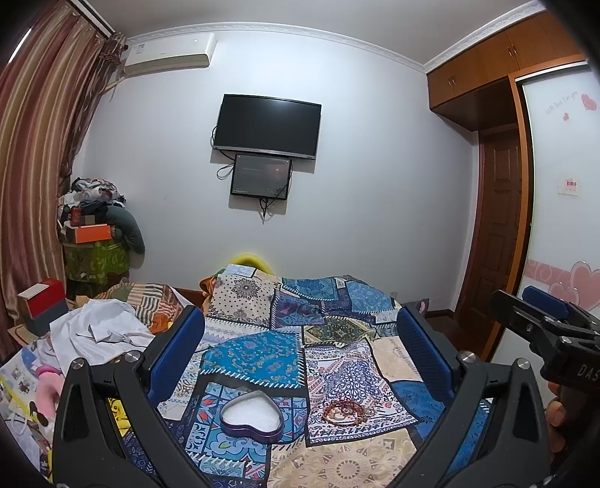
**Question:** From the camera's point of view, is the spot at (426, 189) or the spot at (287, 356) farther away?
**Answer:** spot at (426, 189)

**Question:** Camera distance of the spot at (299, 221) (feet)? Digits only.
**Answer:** 5.5

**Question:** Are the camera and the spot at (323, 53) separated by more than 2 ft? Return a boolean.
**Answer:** True

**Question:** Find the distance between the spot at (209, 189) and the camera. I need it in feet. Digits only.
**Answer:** 5.1

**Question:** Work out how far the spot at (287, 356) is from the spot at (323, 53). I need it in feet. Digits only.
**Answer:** 7.0

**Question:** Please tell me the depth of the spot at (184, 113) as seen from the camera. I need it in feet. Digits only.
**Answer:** 4.7

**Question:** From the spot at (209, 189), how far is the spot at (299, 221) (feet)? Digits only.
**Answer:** 2.3

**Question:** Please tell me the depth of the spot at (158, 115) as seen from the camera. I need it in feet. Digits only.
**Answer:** 4.5

